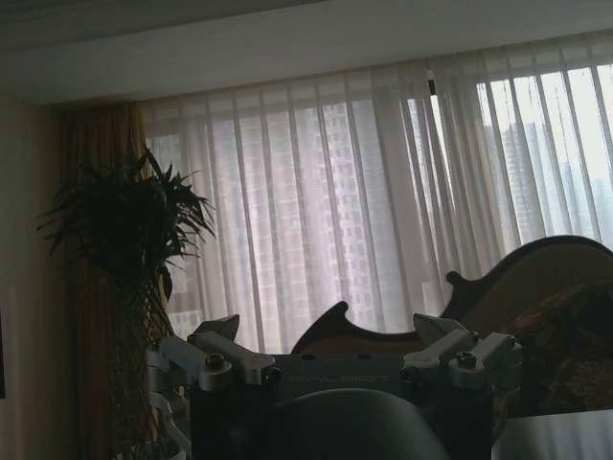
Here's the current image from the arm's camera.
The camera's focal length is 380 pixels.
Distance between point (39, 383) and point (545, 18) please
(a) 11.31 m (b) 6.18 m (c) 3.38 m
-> c
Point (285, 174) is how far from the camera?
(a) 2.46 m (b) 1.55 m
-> a
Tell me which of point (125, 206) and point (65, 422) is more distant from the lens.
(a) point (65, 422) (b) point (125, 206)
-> a
